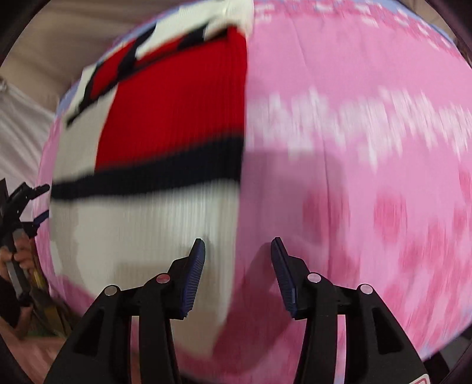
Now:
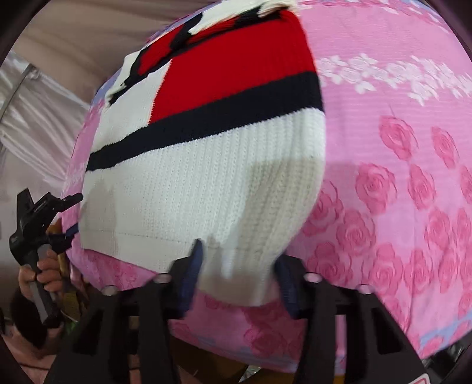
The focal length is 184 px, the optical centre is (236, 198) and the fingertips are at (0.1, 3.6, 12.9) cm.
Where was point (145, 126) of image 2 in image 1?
[92, 173]
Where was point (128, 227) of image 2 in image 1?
[89, 266]
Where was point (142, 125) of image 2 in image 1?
[90, 170]
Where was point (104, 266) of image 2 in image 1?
[77, 294]
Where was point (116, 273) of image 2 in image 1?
[87, 301]
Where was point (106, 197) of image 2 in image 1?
[70, 230]
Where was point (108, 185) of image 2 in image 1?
[70, 221]
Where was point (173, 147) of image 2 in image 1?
[114, 207]
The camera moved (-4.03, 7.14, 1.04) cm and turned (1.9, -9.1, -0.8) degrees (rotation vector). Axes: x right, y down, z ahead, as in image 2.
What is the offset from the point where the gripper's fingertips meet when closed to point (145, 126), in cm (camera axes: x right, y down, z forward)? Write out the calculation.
In image 1: (92, 173)
Lens distortion: too large to triangulate
Depth by eye ≈ 21.1 cm
Right of the camera ≈ -12.2 cm
Down from the camera ≈ -9.7 cm
From the fingertips = (right, down, depth) - fingertips = (-12.2, -9.7, 21.1) - (0.1, 3.6, 12.9) = (-12.3, -13.3, 8.2) cm
Between the fingers? no
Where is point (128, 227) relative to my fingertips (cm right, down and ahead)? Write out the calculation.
In image 1: (89, 266)
Lens distortion: too large to triangulate
Depth by eye ≈ 18.9 cm
Right of the camera ≈ -12.8 cm
Down from the camera ≈ 3.4 cm
From the fingertips = (right, down, depth) - fingertips = (-12.8, 3.4, 18.9) - (0.1, 3.6, 12.9) = (-12.9, -0.2, 6.0) cm
Between the fingers? no
